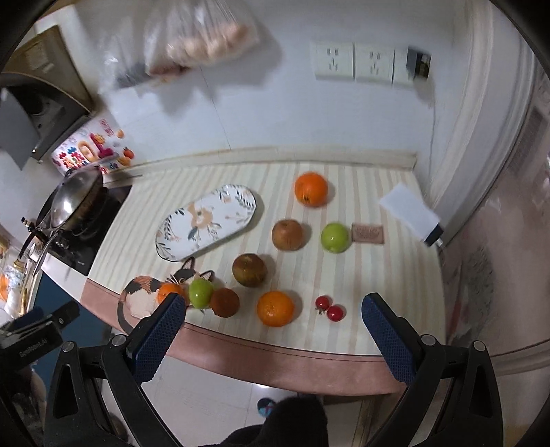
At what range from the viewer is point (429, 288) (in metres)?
0.34

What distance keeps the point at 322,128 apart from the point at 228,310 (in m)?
0.48

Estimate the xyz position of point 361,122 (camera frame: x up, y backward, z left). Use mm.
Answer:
(282, -457, -222)

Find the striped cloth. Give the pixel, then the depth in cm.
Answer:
(378,275), 38.1 cm

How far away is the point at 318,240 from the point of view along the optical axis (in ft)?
1.47

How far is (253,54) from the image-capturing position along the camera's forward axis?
0.35 m

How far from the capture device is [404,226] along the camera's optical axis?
0.43m

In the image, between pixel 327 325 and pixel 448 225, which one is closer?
pixel 327 325

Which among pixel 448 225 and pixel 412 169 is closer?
pixel 448 225

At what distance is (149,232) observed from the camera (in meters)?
0.54

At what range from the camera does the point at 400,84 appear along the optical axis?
33.4cm

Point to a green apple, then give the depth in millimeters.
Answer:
[200, 292], 370 millimeters

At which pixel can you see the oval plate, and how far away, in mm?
[206, 222], 517 mm

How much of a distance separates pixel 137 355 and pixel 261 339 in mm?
320

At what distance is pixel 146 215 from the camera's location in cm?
58.8

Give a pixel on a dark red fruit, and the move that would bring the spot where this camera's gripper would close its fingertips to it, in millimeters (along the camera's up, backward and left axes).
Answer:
(224, 302), offset (-83, -220, 86)

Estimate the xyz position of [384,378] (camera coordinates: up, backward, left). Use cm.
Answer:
(-25.1, -26.6, -19.1)

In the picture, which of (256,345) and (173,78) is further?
(173,78)

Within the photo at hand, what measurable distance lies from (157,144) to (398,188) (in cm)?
76.4

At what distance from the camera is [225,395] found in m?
0.88

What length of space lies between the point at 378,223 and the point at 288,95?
372 millimetres
